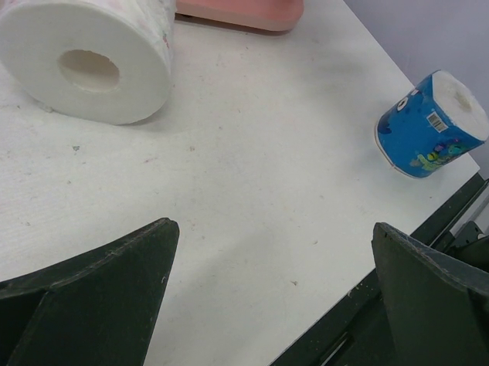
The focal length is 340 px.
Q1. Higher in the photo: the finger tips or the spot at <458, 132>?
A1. the spot at <458, 132>

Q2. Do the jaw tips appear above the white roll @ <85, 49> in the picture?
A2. no

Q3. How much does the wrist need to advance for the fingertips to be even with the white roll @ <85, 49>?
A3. 5.1 inches

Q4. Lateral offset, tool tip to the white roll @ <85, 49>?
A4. left: 5.1 inches

